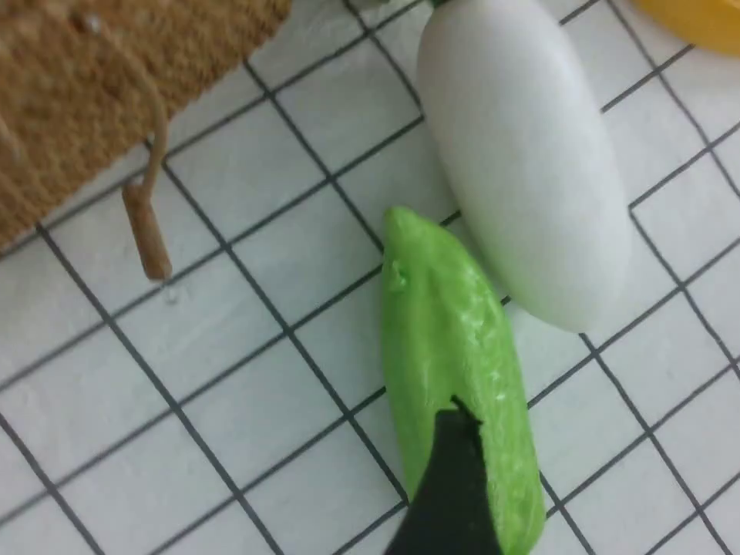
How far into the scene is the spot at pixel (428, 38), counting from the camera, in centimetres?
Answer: I'd say 23.1 cm.
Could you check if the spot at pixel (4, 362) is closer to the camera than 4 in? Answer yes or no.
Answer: No.
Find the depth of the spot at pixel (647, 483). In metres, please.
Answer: 0.275 m.
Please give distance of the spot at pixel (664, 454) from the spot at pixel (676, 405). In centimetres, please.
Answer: Estimated: 2.0 cm.
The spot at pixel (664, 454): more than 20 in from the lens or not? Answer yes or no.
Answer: No.
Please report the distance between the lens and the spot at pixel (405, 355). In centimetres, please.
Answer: Somewhere near 22.2 cm.
